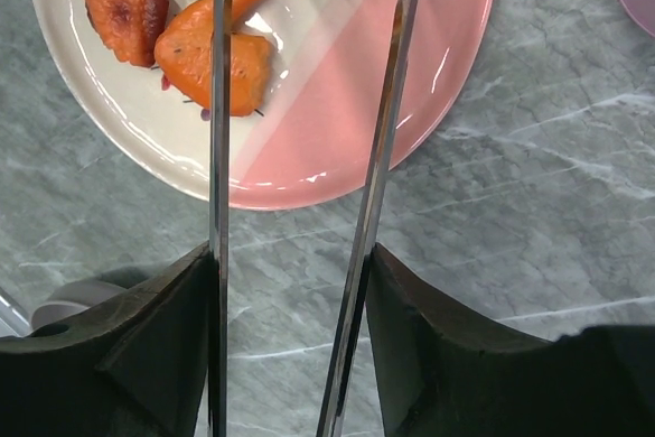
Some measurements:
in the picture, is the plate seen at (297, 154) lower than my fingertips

No

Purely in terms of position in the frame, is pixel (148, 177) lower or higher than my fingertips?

Higher

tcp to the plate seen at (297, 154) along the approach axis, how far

7.6 centimetres

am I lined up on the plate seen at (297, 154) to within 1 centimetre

No

